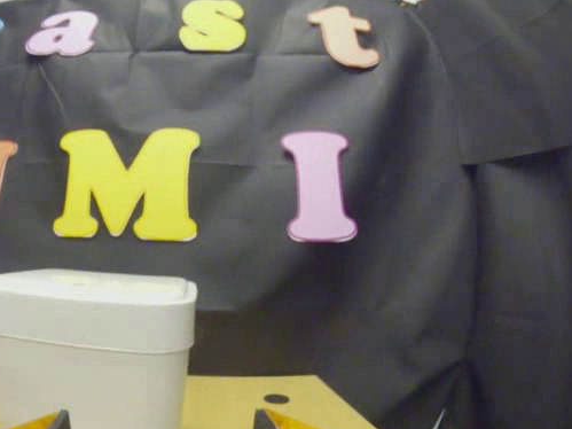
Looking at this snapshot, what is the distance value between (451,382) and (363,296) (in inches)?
15.75

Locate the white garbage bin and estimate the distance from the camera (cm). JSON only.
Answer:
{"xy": [86, 383], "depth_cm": 24.1}

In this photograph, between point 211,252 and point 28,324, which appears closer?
point 28,324

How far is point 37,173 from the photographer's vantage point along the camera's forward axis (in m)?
0.76

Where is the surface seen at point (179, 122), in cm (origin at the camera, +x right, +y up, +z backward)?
(-25.0, 26.6, -86.1)

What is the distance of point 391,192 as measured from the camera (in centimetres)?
90.6

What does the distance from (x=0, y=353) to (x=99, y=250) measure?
22.80 inches

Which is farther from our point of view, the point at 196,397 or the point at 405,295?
the point at 405,295

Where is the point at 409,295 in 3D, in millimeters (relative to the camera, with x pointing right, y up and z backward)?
(324, -212, -868)

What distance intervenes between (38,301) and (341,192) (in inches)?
28.57

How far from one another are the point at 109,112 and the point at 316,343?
0.83m

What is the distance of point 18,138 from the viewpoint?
2.498ft

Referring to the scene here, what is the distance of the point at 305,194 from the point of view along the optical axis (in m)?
0.86

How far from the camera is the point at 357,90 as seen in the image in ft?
3.06

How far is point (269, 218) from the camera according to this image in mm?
842

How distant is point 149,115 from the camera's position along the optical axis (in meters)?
0.85

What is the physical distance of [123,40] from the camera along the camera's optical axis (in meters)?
0.88

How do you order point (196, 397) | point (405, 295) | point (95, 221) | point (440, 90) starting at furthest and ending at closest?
point (440, 90) > point (405, 295) > point (95, 221) > point (196, 397)
